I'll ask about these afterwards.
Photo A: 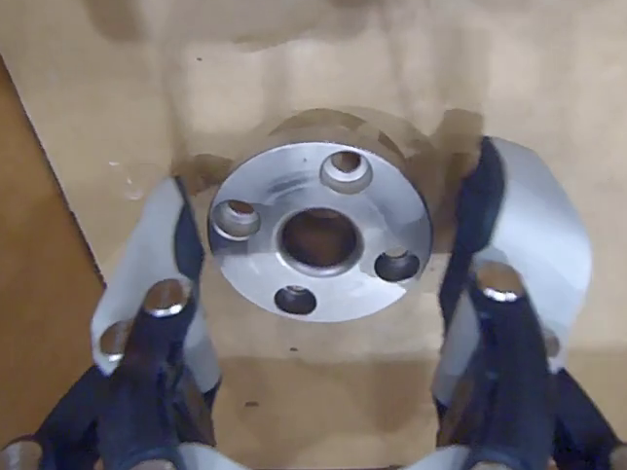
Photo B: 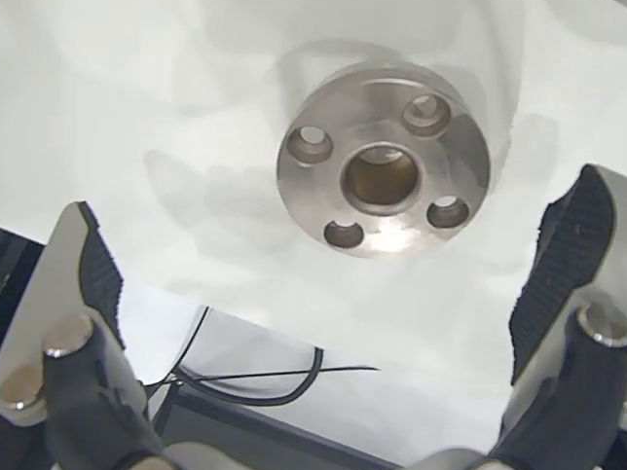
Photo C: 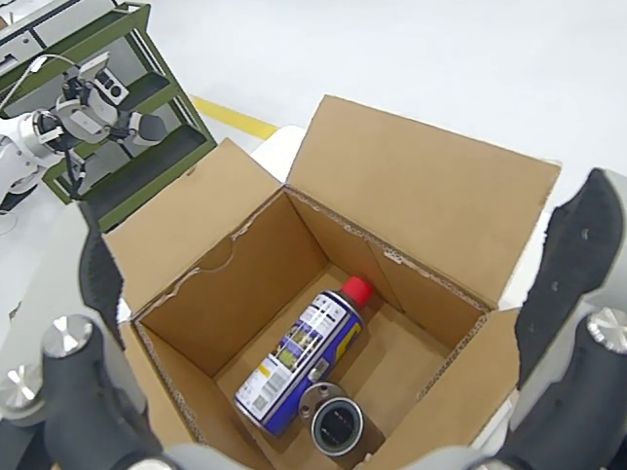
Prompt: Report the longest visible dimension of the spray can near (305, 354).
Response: 19.3 cm.

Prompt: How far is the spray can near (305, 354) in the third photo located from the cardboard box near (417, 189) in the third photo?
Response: 22.0 cm.

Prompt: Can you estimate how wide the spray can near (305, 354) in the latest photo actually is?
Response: 6.4 cm.

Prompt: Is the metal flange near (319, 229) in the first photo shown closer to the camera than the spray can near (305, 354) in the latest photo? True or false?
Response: True.

